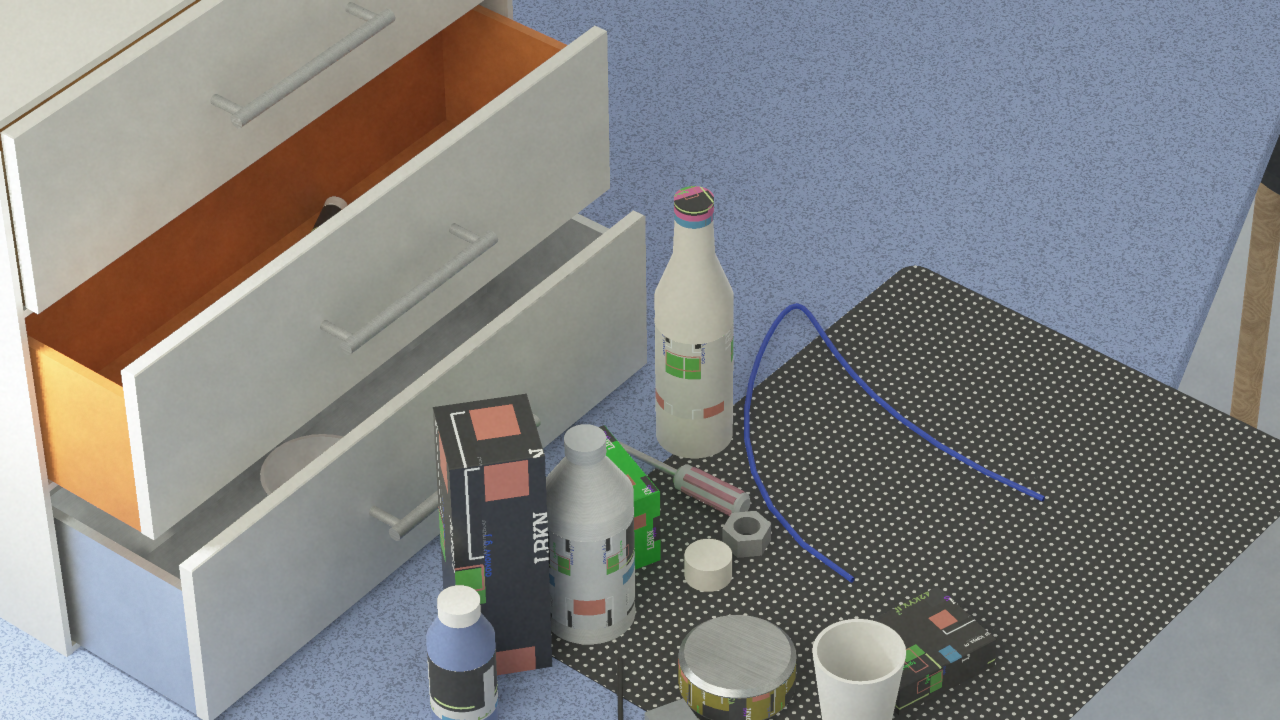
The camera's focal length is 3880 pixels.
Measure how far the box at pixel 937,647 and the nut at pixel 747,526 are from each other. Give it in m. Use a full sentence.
As the crow flies, the box at pixel 937,647 to the nut at pixel 747,526 is 0.21 m.
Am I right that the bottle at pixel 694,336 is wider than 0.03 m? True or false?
True.
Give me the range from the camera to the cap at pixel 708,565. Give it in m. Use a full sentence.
The cap at pixel 708,565 sits 2.88 m from the camera.
